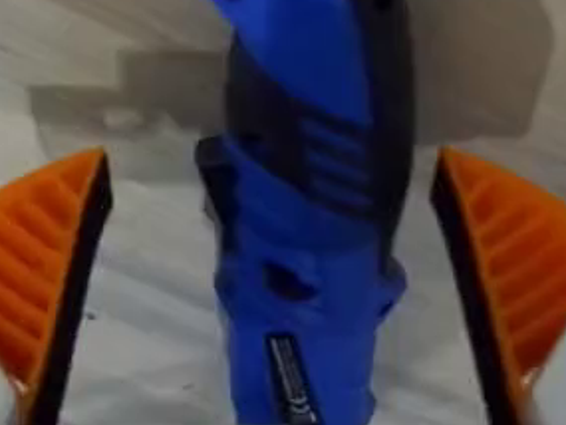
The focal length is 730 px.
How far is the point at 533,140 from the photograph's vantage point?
0.215 metres

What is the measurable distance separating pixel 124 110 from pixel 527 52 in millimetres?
114

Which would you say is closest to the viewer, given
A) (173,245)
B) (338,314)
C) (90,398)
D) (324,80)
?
(324,80)

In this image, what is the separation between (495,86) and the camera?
202mm

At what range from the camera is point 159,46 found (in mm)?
195

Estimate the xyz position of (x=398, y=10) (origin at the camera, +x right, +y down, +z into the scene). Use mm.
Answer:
(29, -50, 179)

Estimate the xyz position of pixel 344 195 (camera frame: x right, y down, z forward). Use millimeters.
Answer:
(16, -5, 193)

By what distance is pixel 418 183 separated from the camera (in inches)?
8.97

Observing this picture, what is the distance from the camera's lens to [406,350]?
11.09 inches

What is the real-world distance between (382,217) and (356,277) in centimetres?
1.8

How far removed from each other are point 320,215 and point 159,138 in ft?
0.191

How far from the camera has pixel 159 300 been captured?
266 mm

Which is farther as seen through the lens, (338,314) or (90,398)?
(90,398)

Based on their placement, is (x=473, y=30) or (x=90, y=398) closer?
(x=473, y=30)

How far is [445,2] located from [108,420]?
0.228 metres

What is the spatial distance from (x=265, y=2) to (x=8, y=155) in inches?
4.03

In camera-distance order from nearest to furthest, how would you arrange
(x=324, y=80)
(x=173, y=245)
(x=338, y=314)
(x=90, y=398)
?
(x=324, y=80), (x=338, y=314), (x=173, y=245), (x=90, y=398)

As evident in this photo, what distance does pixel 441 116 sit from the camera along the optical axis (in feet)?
0.687

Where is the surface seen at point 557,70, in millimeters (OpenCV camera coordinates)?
(75, -39, 199)

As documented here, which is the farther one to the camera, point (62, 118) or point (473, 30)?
point (62, 118)

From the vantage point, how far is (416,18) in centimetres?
18.9

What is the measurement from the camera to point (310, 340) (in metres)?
0.218
